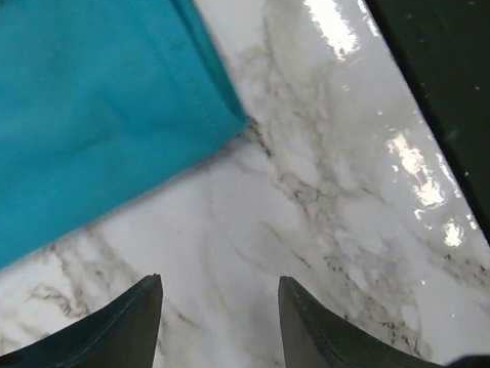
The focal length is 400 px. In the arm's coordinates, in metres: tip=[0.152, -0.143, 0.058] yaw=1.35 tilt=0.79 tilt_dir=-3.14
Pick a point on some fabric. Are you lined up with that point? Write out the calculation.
Fabric: at (57, 101)
Where the gripper would land, going straight down: (246, 262)
Offset right in the image: about -0.088 m
Offset up in the image: about 0.078 m
Image right, in the arm's axes = (cos(yaw), sin(yaw)) = (cos(1.35), sin(1.35)) = (0.219, 0.976)
Image up, in the arm's axes = (-sin(yaw), cos(yaw)) = (-0.976, 0.219)
Move = offset right * image right + offset up * image up = -0.088 * (0.219, 0.976) + 0.078 * (-0.976, 0.219) = (-0.095, -0.069) m
Target = tip + move = (0.152, -0.143) + (-0.095, -0.069) = (0.057, -0.212) m
Length of the move = sqrt((-0.095)^2 + (-0.069)^2) = 0.117 m
Lined up (within 0.02 m)? 0.117 >= 0.02, so no
